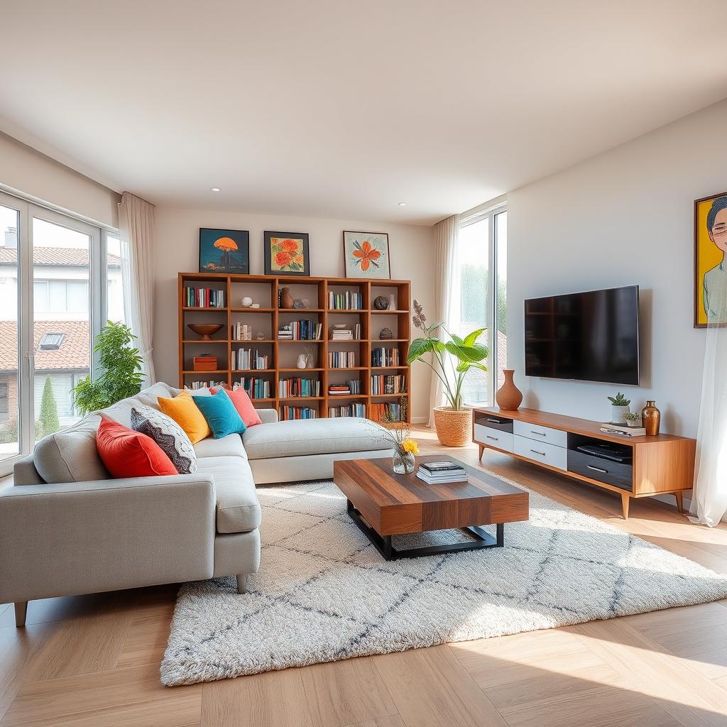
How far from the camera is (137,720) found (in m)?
1.52

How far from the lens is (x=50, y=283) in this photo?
15.1 feet

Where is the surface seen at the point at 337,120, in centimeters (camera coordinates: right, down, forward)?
(-18, -169, 358)

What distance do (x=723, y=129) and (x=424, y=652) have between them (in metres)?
3.50

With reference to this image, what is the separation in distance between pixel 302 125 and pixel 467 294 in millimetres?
3297

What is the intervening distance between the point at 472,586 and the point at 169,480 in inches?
55.1

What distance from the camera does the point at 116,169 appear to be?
15.2ft

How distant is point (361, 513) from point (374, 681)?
107 centimetres

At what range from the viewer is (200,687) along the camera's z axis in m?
1.66

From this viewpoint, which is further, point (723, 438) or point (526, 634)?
point (723, 438)

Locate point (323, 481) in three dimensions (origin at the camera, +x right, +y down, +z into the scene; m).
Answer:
(-0.31, 0.92, 4.02)

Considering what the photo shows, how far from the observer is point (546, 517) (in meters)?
3.24

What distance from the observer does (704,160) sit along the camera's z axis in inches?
132

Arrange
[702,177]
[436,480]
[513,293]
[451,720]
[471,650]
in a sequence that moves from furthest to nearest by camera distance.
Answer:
[513,293] → [702,177] → [436,480] → [471,650] → [451,720]

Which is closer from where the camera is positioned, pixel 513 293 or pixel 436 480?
pixel 436 480

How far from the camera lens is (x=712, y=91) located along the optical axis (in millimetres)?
3113

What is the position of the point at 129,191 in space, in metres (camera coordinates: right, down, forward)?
(-2.44, -1.79, 5.38)

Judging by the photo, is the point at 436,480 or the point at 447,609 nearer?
the point at 447,609

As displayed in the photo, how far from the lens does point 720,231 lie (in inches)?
127

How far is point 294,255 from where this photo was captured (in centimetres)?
637

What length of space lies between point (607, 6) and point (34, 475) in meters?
3.18

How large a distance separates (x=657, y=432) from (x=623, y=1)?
8.26 ft

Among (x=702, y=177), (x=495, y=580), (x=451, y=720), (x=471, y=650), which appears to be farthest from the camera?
(x=702, y=177)
